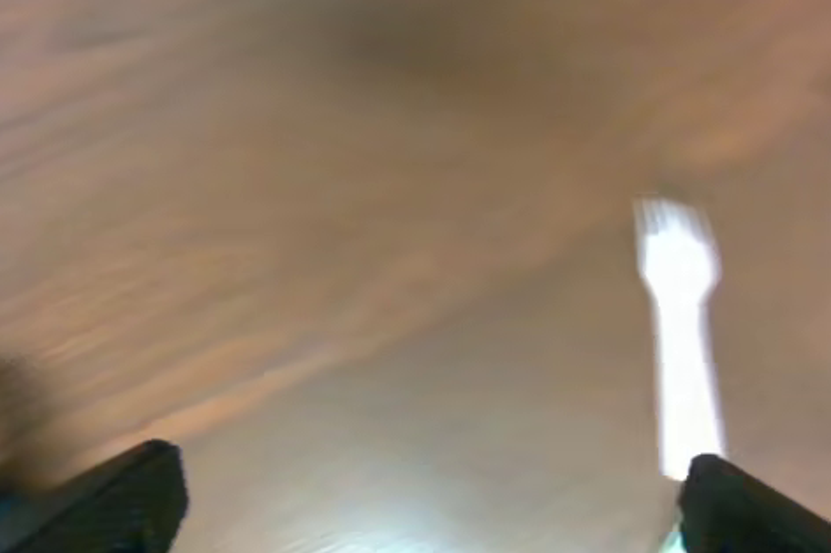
- What forward advance puts the fingertips level with the white fork located at x=676, y=252 in centimetres? No need to be exact. Reply in plain English.
- Counting only the direction the gripper points, the white fork located at x=676, y=252 is ahead of the jaw tips by 24 cm.
- does the tool need to go right to center on the white fork located at x=676, y=252
- Yes
